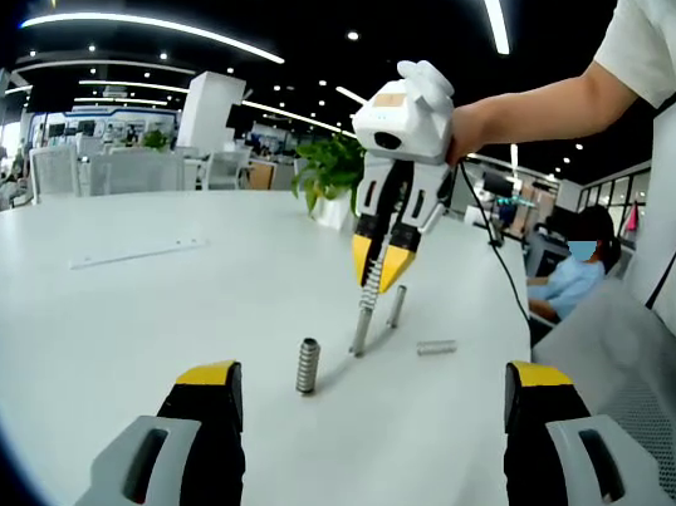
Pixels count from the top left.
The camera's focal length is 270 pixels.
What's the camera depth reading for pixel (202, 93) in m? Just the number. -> 4.32
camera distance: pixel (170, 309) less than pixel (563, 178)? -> yep
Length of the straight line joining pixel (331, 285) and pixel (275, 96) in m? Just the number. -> 6.66
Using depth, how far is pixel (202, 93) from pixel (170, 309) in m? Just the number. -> 5.93
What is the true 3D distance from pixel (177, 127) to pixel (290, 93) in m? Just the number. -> 2.85
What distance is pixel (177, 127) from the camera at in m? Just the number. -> 4.88
